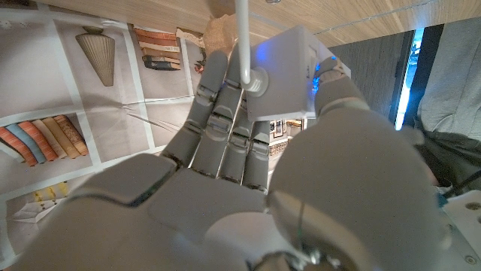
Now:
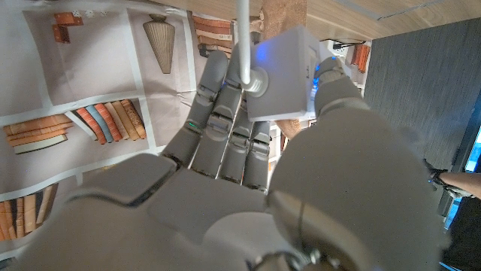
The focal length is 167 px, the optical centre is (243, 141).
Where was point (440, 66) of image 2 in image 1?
[365, 72]
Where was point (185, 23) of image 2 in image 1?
[126, 36]
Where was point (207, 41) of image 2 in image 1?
[153, 52]
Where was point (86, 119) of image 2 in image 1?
[8, 139]
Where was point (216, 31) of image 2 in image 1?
[162, 43]
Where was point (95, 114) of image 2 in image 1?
[19, 133]
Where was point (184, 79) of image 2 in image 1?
[129, 91]
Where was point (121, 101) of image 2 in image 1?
[54, 117]
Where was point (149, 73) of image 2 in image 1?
[87, 86]
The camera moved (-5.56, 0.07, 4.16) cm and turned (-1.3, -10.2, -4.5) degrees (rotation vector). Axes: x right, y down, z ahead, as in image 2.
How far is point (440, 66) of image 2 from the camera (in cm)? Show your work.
Same point in image 1: (365, 72)
Lens distortion: small, but non-square pixels can throw off triangulation
Depth by eye ≈ 130.1 cm
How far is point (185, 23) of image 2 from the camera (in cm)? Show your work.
Same point in image 1: (126, 36)
Lens distortion: small, but non-square pixels can throw off triangulation
Depth by eye ≈ 47.9 cm
